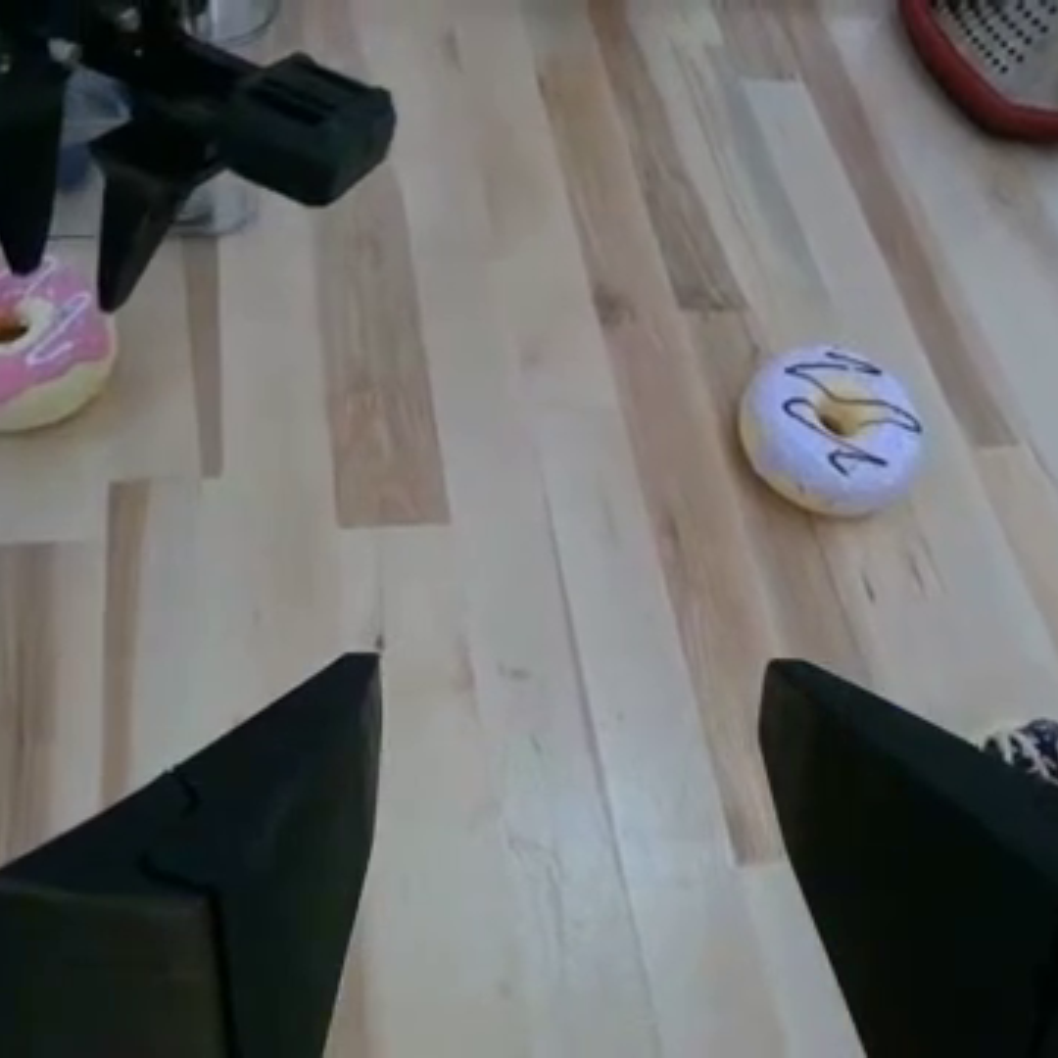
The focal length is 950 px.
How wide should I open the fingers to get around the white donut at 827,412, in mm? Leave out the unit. 82
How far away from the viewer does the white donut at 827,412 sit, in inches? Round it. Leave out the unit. 17
